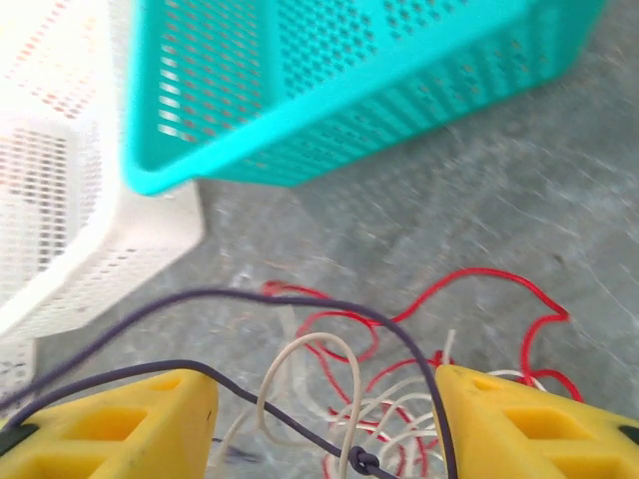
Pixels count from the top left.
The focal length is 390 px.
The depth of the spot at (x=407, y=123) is 20.9 cm.
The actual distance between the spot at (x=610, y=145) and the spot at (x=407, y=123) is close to 9.6 cm.
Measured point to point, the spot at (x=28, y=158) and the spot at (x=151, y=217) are 29.9 cm apart.
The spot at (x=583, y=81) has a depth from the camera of 19.6 cm.
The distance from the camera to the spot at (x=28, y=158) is 44.2 cm.
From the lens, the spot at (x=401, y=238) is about 23.0 cm away.
